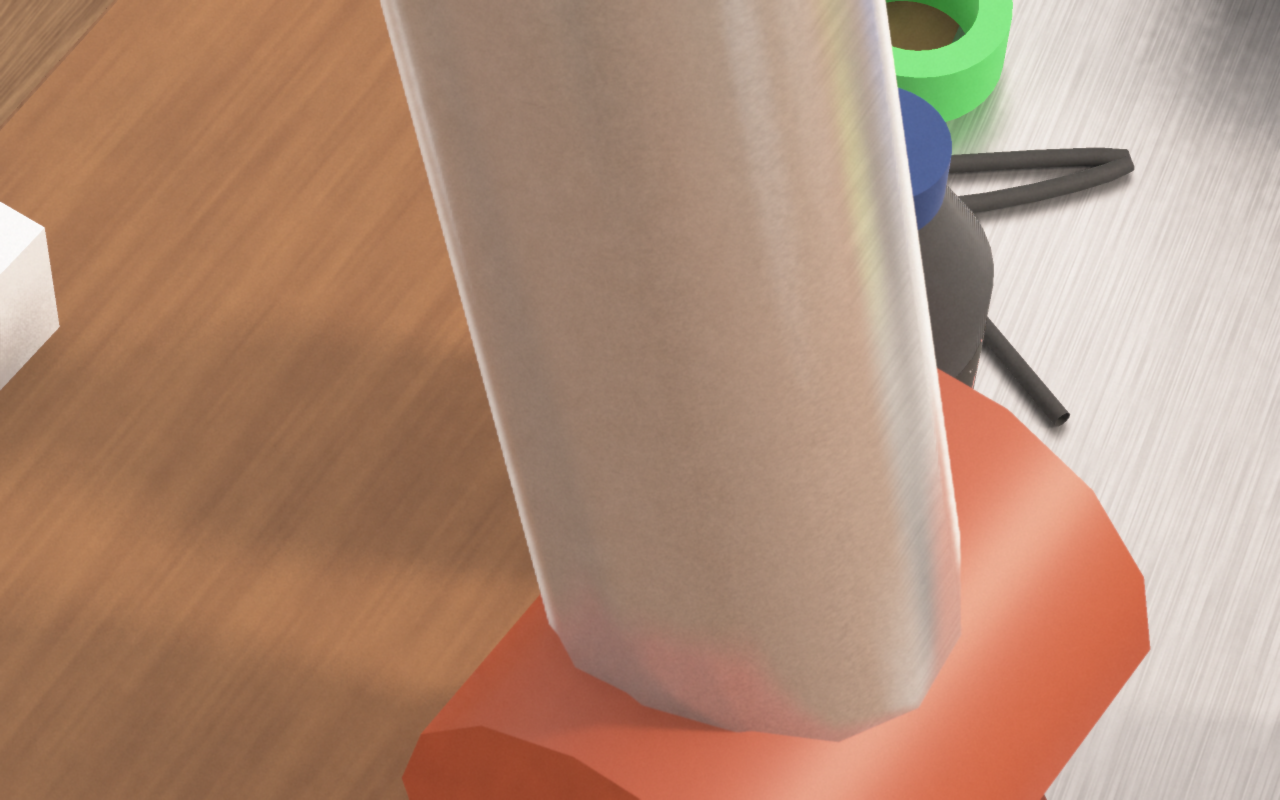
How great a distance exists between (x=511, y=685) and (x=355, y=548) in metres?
0.188

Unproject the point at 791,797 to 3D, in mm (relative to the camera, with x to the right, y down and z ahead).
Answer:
(26, 69, 668)

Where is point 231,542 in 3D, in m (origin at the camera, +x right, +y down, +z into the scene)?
(-0.093, 0.032, 0.867)

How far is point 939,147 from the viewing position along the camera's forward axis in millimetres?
767

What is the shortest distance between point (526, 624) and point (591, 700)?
37 mm

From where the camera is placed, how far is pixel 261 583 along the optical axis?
86.1 cm

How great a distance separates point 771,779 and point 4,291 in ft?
0.899

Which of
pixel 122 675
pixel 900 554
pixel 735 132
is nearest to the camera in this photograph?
pixel 735 132

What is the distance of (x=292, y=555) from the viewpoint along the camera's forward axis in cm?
86.6

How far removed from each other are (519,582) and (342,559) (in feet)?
0.133

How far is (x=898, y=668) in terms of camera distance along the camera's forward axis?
2.206 ft

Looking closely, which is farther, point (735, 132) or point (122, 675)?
point (122, 675)

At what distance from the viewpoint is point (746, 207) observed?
0.577 meters

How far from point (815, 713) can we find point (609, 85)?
0.512 ft

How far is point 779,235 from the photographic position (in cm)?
58.5

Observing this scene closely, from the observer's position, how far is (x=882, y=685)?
0.673 meters

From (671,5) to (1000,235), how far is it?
15.29 inches

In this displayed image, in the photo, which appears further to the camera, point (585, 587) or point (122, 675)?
point (122, 675)

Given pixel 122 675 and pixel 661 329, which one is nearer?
pixel 661 329

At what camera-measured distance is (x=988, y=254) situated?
80.1cm

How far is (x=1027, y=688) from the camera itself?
70.1cm

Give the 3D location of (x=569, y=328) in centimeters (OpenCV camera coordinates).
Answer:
(-1.1, -1.1, 59.8)

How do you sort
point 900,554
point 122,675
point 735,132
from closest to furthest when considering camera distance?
1. point 735,132
2. point 900,554
3. point 122,675
